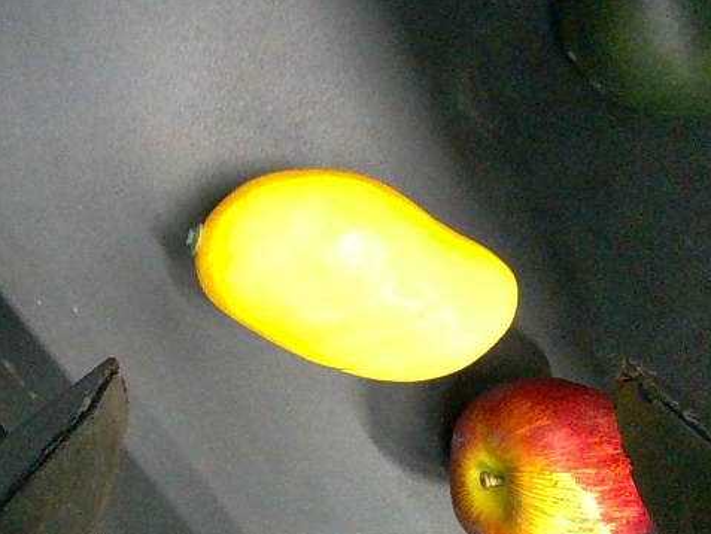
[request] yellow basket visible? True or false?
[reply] false
